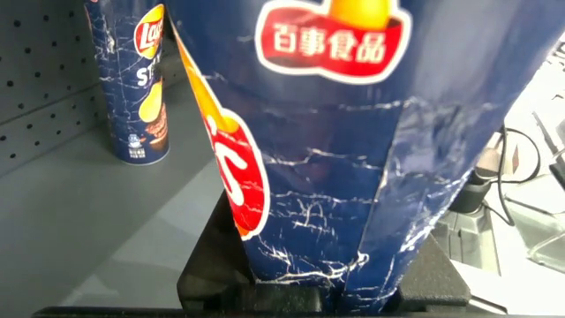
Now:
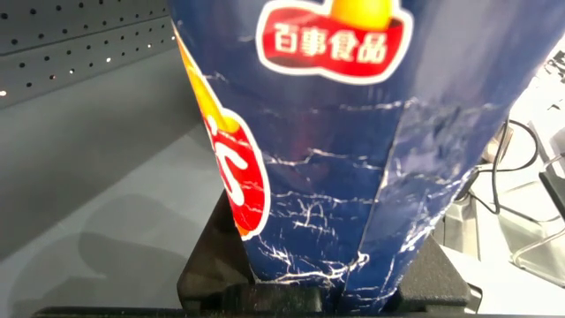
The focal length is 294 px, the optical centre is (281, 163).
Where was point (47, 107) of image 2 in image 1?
[34, 175]
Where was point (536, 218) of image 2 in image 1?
[550, 211]
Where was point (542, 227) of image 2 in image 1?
[557, 219]
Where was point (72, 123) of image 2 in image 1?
[62, 189]
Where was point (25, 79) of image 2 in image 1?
[8, 151]
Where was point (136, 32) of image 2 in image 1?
hidden
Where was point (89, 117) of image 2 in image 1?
[79, 181]
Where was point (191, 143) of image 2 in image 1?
[188, 193]
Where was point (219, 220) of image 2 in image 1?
on the gripper
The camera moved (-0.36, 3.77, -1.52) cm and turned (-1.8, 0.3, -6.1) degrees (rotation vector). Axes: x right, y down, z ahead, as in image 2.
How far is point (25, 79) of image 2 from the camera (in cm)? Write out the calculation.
Same point in image 1: (8, 151)
Lens distortion: small
Without the rotation = (8, 151) rotated by (1.8, -0.3, 6.1) degrees = (8, 112)
Shift in y = 112 - 79 = 33 px
Pixels from centre = 112 - 163 = -51 px
Depth = (focal length · move down - pixels from centre · move ahead) / shift = (294 · 3.77 - (-51) · (-1.52)) / 33 = (1108.38 - 77.52) / 33 = 1030.86 / 33 = 31.2 cm
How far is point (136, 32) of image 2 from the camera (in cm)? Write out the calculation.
Same point in image 1: hidden, so can't triangulate
Depth ≈ 40.7 cm
